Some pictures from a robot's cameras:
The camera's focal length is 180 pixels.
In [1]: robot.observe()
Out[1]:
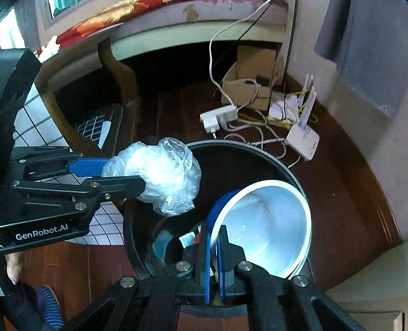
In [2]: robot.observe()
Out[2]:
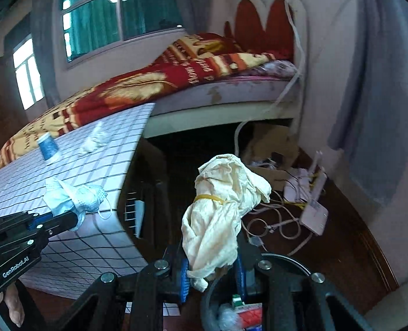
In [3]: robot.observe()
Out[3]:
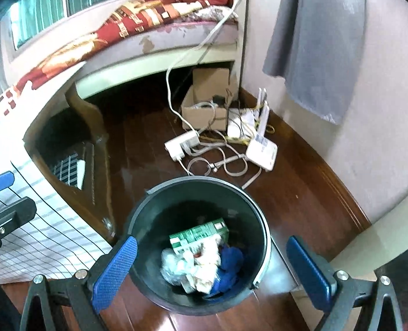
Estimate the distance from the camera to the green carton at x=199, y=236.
I'd estimate 36.2 centimeters.
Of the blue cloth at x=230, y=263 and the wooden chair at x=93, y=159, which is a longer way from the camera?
The wooden chair is more distant.
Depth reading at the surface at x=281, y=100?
The depth is 70.2 centimeters.
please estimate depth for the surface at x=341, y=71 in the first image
Approximately 29.5 centimeters.
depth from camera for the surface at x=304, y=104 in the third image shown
The surface at x=304, y=104 in the third image shown sits about 37.7 centimeters away.
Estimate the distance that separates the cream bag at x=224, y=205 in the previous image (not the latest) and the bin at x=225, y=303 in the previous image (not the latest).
Somewhere around 41.9 centimeters.
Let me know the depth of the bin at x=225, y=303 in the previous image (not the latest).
Looks like 36.2 centimeters.
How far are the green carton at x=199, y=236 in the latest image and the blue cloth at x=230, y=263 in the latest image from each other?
Best guess: 9.0 centimeters.
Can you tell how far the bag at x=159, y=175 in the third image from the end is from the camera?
The camera is 14.0 centimeters from the bag at x=159, y=175 in the third image from the end.
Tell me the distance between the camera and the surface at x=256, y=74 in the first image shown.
About 79.2 centimeters from the camera.
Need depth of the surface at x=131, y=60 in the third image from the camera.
About 61.4 centimeters.
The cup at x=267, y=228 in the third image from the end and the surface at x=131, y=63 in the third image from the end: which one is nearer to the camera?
The cup at x=267, y=228 in the third image from the end is the nearer one.
